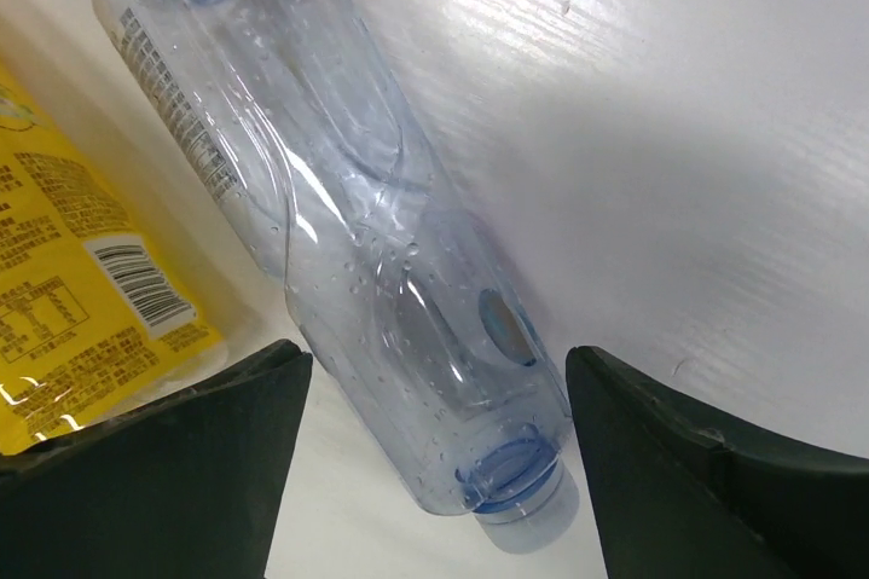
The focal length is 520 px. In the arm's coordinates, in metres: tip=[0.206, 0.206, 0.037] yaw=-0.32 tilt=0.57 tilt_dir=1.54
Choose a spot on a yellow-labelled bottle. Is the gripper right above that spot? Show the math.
Yellow-labelled bottle: at (21, 239)
Going straight down, the gripper lands at: (435, 350)
Gap right in the picture ~ -0.104 m
Gap up in the picture ~ 0.033 m
Picture right, in the arm's axes = (cos(yaw), sin(yaw)) = (cos(-0.32), sin(-0.32)) = (0.949, -0.315)
Picture up, in the arm's axes = (-sin(yaw), cos(yaw)) = (0.315, 0.949)
Move = gap right * picture right + gap up * picture up = -0.104 * (0.949, -0.315) + 0.033 * (0.315, 0.949) = (-0.088, 0.064) m
New position = tip + move = (0.206, 0.206) + (-0.088, 0.064) = (0.118, 0.270) m
Length of the move = sqrt((-0.088)**2 + 0.064**2) = 0.109 m
Lined up (within 0.02 m)? 0.109 >= 0.02, so no
